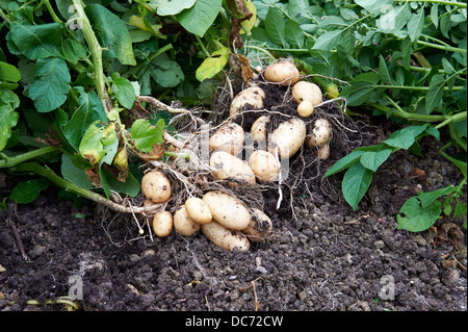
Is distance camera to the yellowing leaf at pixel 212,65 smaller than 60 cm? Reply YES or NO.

NO

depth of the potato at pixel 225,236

approximately 117.9 cm

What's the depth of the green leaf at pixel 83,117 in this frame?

approximately 115.4 cm

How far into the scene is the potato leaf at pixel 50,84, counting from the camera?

approximately 116.3 cm

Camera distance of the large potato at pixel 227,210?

approximately 117.6 cm

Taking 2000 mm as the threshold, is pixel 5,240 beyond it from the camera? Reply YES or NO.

NO

